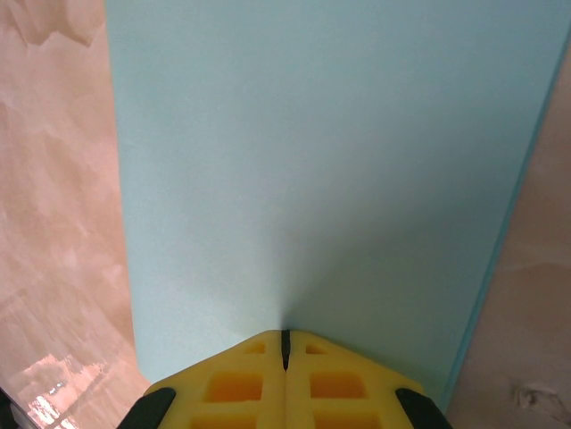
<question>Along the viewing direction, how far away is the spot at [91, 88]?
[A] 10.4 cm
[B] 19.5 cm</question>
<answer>A</answer>
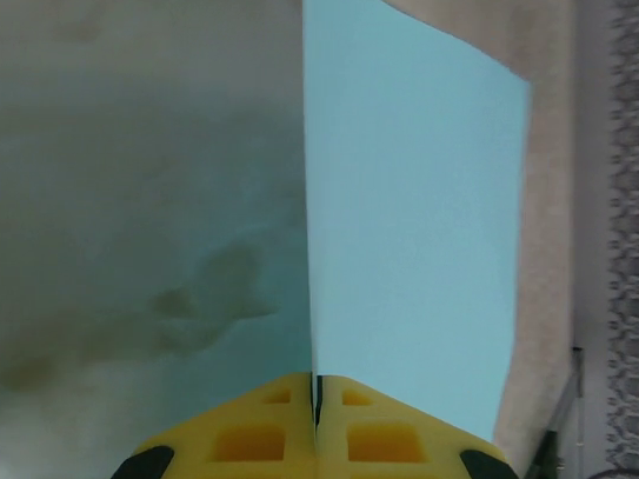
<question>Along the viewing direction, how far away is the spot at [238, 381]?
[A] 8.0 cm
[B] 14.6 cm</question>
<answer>B</answer>
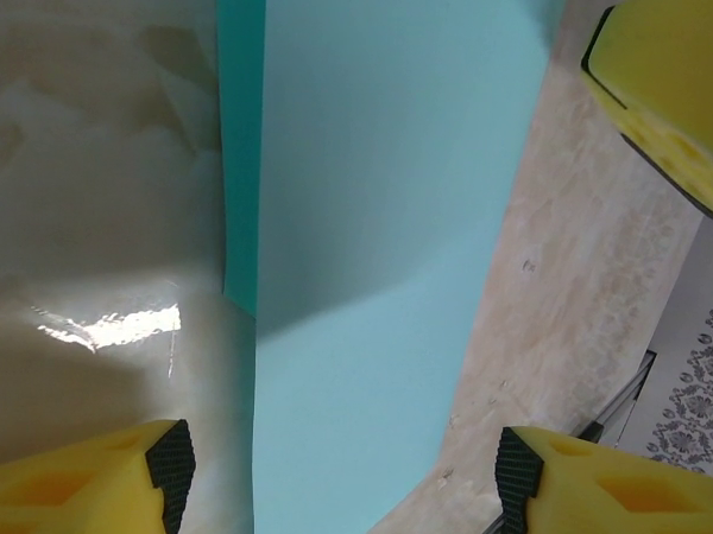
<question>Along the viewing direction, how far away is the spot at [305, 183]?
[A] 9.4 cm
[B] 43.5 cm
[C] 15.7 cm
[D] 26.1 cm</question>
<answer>A</answer>
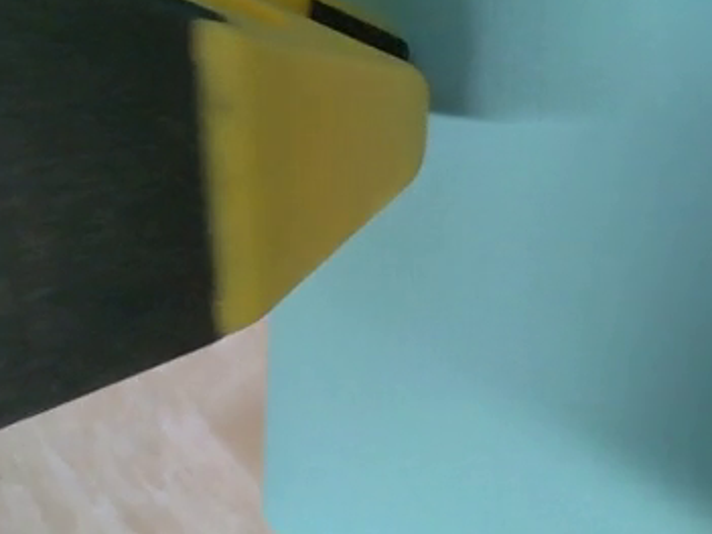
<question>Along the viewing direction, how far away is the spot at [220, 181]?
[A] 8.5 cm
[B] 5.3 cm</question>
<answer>A</answer>
